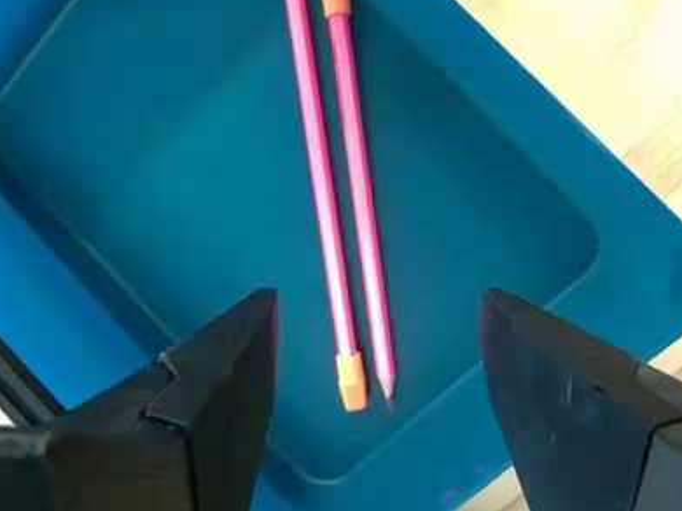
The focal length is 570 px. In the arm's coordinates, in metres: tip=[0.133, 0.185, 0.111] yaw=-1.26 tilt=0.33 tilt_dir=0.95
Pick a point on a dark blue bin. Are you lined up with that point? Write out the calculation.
Dark blue bin: pixel (90, 161)
Where the gripper would land: (425, 239)
Offset right in the image ~ -0.151 m
Offset up in the image ~ 0.033 m
Image right, in the arm's axes = (cos(yaw), sin(yaw)) = (cos(-1.26), sin(-1.26)) = (0.306, -0.952)
Image up, in the arm's axes = (-sin(yaw), cos(yaw)) = (0.952, 0.306)
Move = offset right * image right + offset up * image up = -0.151 * (0.306, -0.952) + 0.033 * (0.952, 0.306) = (-0.015, 0.154) m
New position = tip + move = (0.133, 0.185) + (-0.015, 0.154) = (0.118, 0.339) m
Length of the move = sqrt((-0.015)**2 + 0.154**2) = 0.155 m
Lined up (within 0.02 m)? 0.155 >= 0.02, so no
